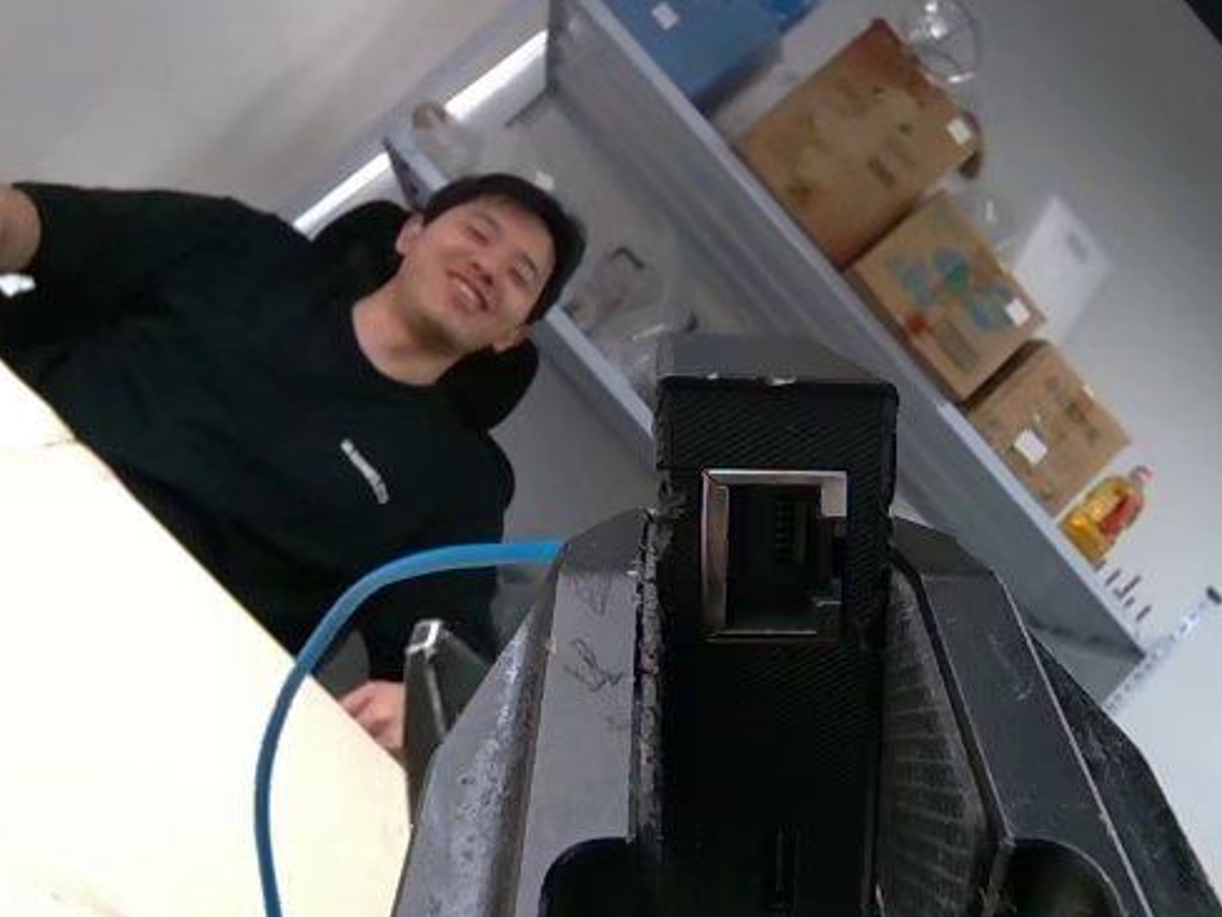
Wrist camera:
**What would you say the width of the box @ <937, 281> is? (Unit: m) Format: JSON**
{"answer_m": 0.25}

